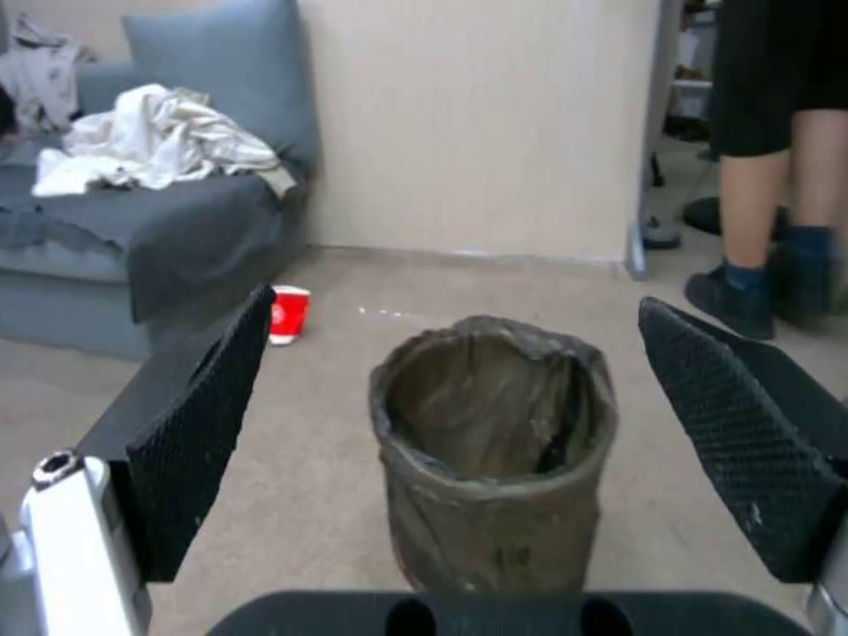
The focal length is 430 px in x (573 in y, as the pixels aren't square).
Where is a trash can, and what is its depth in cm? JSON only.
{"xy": [495, 413], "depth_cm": 56.5}
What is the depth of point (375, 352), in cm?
107.5
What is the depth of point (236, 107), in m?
1.428
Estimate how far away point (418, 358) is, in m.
0.520
